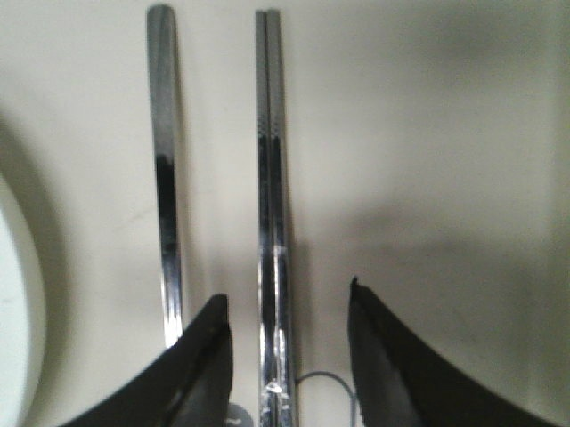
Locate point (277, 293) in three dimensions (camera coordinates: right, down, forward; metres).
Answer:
(-0.002, 0.030, 0.147)

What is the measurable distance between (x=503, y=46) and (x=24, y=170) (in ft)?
0.55

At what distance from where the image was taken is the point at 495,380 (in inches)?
5.47

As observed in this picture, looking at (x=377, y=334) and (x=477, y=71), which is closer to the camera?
(x=377, y=334)

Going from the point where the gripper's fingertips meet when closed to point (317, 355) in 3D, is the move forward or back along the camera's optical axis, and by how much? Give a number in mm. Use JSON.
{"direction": "forward", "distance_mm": 31}

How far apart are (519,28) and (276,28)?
74 mm

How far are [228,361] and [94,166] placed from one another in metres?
0.09

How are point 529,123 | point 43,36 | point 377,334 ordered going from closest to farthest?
point 377,334 → point 529,123 → point 43,36

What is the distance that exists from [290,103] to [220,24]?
0.116 ft

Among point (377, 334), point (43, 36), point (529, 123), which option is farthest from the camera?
point (43, 36)

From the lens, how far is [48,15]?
156 millimetres

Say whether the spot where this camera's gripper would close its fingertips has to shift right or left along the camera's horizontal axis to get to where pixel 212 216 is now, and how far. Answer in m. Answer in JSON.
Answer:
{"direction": "left", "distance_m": 0.027}

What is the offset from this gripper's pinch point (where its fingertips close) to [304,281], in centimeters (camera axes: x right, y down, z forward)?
(0.4, -0.5, 3.2)

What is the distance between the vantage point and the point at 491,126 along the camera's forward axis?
0.447 feet

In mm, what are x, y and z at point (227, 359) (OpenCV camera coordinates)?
(-12, 35, 99)

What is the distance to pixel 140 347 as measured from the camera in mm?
156

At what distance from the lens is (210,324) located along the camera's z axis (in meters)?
0.10

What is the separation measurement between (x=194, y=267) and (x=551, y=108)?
0.12 meters

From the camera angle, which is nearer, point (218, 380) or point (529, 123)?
point (218, 380)

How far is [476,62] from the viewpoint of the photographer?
0.14 metres

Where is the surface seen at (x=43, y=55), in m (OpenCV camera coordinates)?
(-0.085, -0.052, 0.157)

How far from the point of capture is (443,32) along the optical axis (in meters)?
0.14

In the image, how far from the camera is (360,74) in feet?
0.46

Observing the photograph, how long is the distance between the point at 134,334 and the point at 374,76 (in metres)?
0.12

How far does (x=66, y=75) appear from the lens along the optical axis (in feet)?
0.51

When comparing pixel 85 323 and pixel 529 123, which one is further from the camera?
pixel 85 323

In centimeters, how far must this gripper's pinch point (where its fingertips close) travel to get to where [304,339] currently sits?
3.5
